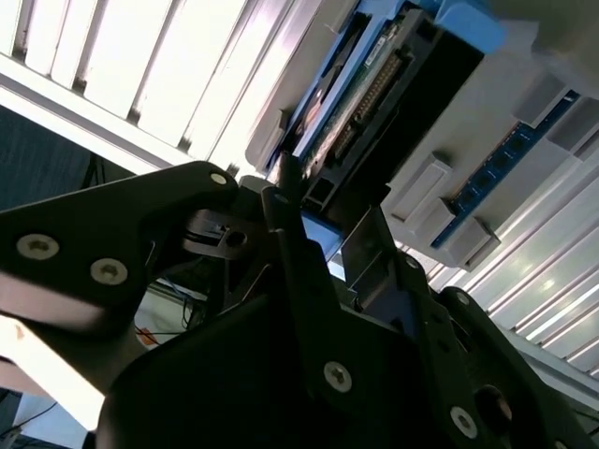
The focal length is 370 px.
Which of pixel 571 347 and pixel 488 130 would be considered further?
pixel 571 347

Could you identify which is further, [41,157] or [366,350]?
[41,157]

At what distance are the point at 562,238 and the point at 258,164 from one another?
0.865 feet

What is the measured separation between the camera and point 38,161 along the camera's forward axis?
3.928 ft

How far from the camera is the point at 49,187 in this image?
49.14 inches

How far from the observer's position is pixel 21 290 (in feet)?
0.197

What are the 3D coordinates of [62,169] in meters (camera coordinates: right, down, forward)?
(-0.779, -0.174, 1.211)

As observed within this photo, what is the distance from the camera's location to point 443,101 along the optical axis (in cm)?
12.0

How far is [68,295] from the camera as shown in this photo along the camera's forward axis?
61 mm

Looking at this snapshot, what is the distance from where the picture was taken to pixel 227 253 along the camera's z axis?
11.2 centimetres

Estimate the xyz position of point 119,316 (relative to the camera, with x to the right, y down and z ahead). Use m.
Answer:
(-0.031, 0.017, 0.065)

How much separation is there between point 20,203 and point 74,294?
1546 millimetres

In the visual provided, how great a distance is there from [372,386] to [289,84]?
216mm

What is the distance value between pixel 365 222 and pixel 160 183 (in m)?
0.078

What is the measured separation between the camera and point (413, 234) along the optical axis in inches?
11.85

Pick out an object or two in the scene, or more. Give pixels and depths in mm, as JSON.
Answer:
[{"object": "disk", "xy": [374, 89], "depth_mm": 122}]

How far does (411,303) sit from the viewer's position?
97 millimetres
